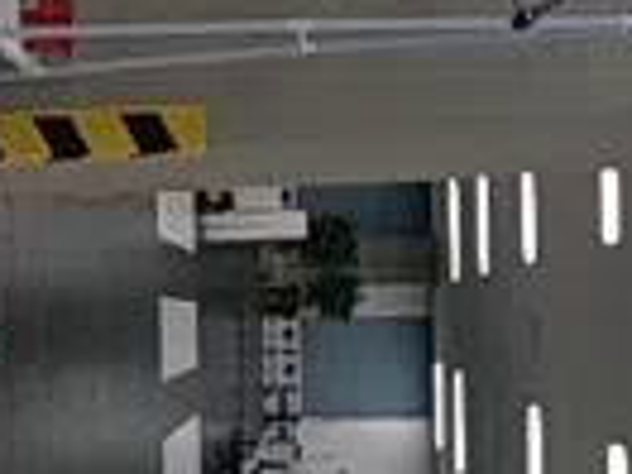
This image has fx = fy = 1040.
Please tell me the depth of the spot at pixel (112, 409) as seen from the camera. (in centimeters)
Looks like 514.4 cm.
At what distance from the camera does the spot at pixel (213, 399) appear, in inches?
Roughly 361.9 in from the viewpoint.
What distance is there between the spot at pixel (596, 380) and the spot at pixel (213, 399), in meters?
It's about 3.481 m.
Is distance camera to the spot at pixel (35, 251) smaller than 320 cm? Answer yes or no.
no
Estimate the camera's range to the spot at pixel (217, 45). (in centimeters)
Close to 208.9 cm.
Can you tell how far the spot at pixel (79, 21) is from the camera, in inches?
Somewhere near 84.5 in.
